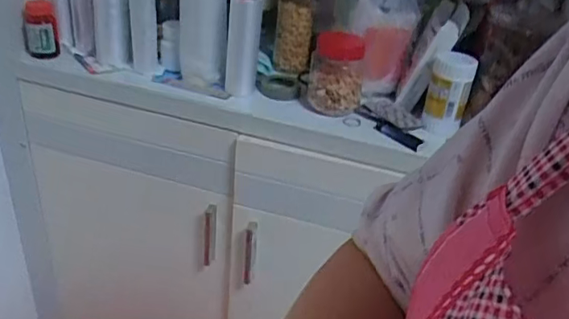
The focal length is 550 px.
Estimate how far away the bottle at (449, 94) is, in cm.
78.1
